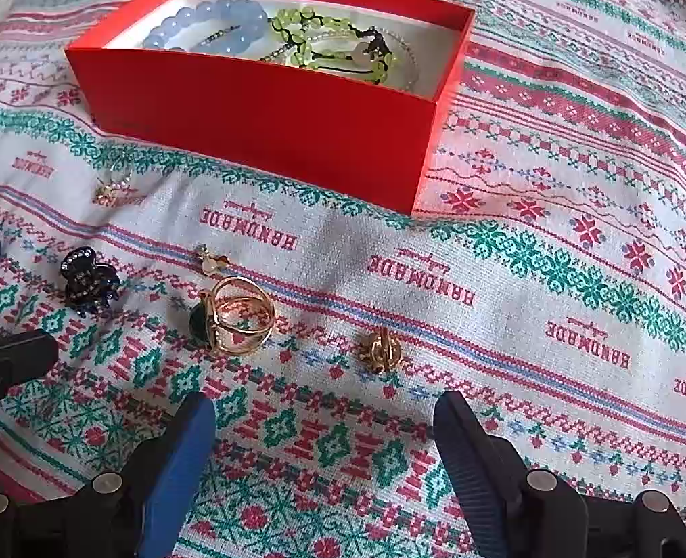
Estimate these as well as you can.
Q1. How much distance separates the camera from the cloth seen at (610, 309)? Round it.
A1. about 14 centimetres

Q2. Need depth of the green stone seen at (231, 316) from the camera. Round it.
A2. about 15 centimetres

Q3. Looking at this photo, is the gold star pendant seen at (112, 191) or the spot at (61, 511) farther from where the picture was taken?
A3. the gold star pendant seen at (112, 191)

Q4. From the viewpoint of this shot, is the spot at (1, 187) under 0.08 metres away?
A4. no

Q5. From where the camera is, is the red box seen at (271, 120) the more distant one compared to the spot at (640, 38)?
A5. no

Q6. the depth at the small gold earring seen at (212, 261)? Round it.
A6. about 15 centimetres

